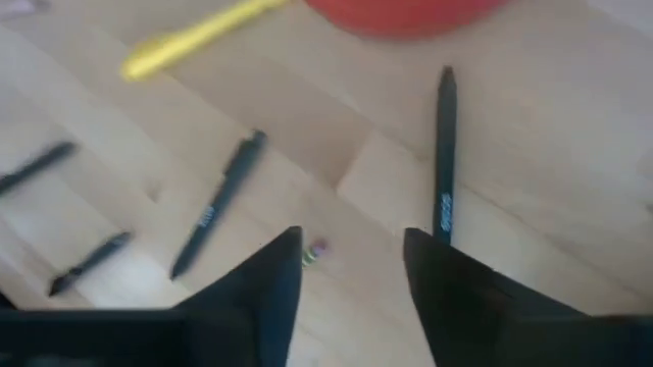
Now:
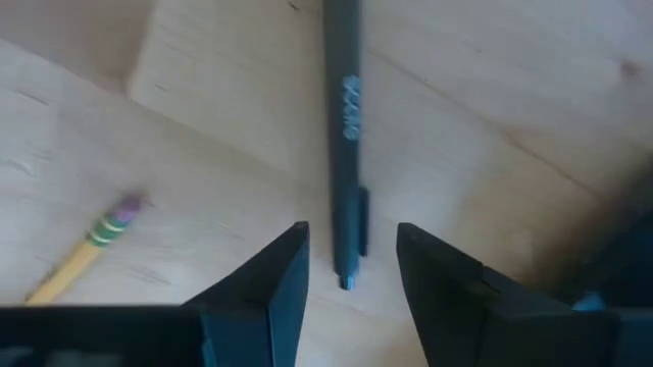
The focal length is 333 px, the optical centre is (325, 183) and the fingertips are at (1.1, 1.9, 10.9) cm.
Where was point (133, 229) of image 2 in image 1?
[320, 260]
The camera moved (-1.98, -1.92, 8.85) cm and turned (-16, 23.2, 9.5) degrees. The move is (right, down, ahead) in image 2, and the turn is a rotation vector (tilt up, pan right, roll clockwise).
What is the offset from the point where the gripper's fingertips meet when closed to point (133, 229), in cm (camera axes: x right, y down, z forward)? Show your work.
Same point in image 1: (320, 260)
Lens distortion: small
With the camera's turn undone = (320, 260) rotated by (16, -23.2, -9.5) degrees = (184, 179)
Parallax in x = 184 - 133 = 51 px
Pixels from centre = 184 - 325 = -141 px
Depth = (focal length * move right - pixels from centre * move ahead) / parallax = (333 * (-1.98) - (-141) * 8.85) / 51 = (-659.34 - (-1247.85)) / 51 = 588.51 / 51 = 11.5 cm
Right of the camera = (x - centre x) * depth / focal length = (133 - 325) * 11.5 / 333 = -6.6 cm
Down from the camera = (y - centre y) * depth / focal length = (229 - 183) * 11.5 / 333 = 1.6 cm
Offset = (right, down, depth) - fingertips = (-6.6, 1.6, 11.5) - (1.1, 1.9, 10.9) = (-7.7, -0.3, 0.6) cm
Between the fingers? no
